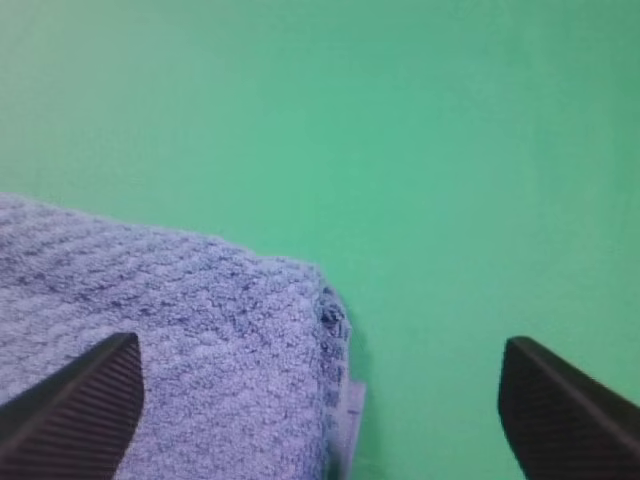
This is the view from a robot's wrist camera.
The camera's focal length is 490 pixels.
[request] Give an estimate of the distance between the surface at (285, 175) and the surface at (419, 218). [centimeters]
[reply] approximately 7.0 cm
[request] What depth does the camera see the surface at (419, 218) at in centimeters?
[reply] approximately 24.8 cm
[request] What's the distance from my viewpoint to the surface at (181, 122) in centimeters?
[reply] approximately 24.8 cm
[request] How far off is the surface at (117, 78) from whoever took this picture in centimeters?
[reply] approximately 25.1 cm
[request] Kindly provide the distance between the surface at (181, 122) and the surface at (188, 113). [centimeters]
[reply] approximately 0.6 cm
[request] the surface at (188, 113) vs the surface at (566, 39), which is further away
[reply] the surface at (566, 39)
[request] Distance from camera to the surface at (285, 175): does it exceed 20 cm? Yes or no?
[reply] yes
